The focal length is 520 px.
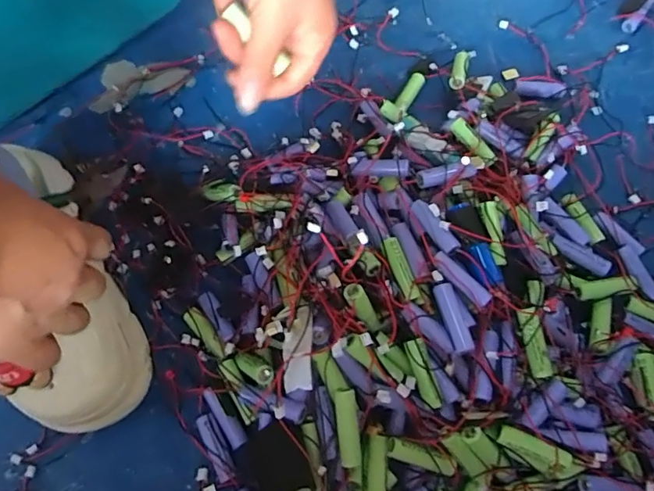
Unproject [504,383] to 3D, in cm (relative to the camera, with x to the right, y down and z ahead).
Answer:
(12.9, 10.0, 37.6)

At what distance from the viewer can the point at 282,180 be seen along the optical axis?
435mm

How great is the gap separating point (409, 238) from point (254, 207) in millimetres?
129

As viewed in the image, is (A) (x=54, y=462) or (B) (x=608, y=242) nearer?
(A) (x=54, y=462)

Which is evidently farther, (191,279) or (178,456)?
(191,279)

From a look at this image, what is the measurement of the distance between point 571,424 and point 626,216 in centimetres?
21.3

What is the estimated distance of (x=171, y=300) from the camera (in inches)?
16.62

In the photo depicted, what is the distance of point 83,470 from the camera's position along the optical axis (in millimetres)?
384

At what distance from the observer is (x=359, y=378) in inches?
14.53

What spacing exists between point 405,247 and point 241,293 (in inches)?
5.38

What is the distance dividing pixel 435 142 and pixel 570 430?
0.251 m

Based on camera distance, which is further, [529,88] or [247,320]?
[529,88]

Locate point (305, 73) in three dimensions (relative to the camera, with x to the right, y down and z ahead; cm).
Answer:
(-1.4, -11.3, 34.1)

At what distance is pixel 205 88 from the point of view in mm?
512

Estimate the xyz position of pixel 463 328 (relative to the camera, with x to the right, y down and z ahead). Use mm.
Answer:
(94, 57, 358)

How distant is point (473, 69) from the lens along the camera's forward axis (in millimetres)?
529

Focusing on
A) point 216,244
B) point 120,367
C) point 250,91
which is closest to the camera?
point 250,91

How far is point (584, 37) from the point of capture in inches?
21.79

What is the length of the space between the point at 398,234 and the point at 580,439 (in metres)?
0.194

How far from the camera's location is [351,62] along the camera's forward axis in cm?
52.2

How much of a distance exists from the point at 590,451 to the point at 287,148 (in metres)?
0.341

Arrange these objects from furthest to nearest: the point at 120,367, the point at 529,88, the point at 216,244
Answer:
the point at 529,88
the point at 216,244
the point at 120,367

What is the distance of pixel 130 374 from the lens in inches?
14.42
